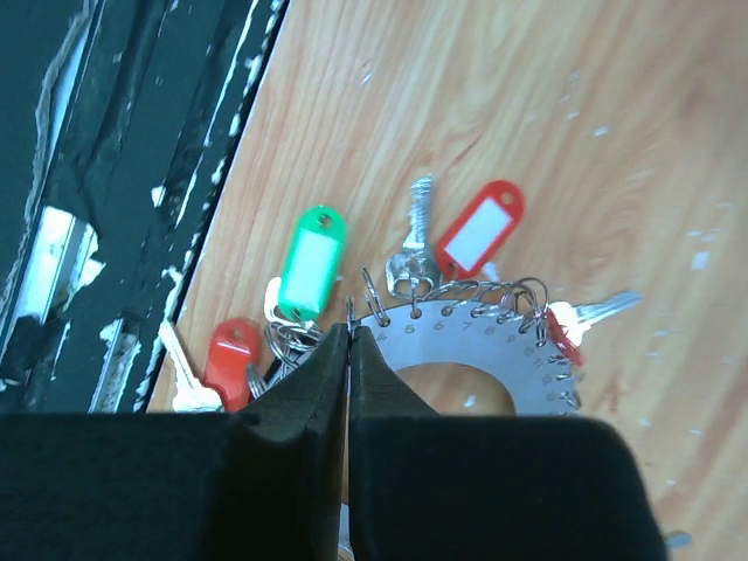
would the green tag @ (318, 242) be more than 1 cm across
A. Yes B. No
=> A
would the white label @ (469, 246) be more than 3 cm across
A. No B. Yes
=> A
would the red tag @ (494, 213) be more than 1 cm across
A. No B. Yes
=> B
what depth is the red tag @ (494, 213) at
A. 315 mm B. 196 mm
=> B
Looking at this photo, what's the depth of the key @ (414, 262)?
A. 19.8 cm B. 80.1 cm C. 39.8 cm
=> A
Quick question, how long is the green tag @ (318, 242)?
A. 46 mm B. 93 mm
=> A
